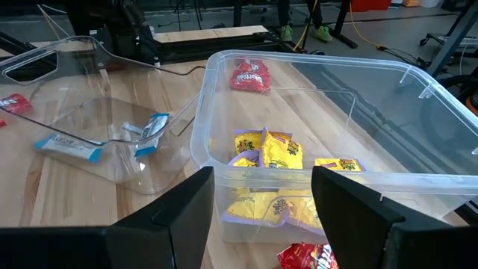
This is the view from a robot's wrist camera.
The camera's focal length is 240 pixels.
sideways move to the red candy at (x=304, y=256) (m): 0.050 right
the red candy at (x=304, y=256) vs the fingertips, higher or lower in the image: lower
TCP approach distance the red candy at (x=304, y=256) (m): 0.089
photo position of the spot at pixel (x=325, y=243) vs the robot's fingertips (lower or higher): lower
